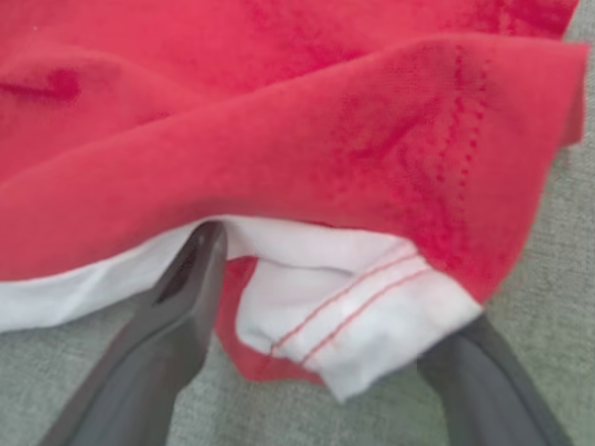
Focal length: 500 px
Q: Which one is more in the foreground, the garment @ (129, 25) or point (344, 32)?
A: I'd say point (344, 32).
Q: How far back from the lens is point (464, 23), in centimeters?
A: 11.2 cm, roughly.
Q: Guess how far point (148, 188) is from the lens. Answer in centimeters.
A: Estimated at 10.1 cm.
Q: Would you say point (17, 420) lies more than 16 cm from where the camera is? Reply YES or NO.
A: NO
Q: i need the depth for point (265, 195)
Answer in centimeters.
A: The depth is 9.8 cm.
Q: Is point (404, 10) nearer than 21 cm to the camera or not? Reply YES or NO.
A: YES
